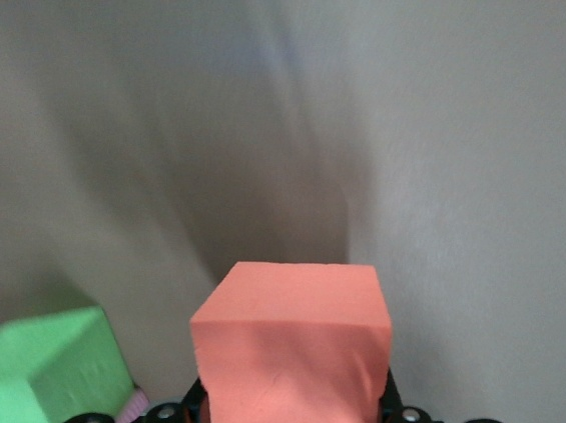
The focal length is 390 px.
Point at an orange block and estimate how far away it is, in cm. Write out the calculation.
Location: (293, 337)
Opposite edges: (198, 368), (385, 374)
Size in the image = sqrt((385 - 198)^2 + (374 - 368)^2) = 187 px
Actual size ≈ 5.8 cm
Distance = focal length * actual size / size in the image = 390 * 5.8 / 187 = 12.1 cm
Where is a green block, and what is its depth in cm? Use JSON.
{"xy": [63, 367], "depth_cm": 18.6}
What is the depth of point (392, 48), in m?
0.171
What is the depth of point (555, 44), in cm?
17.0
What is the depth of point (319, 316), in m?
0.117
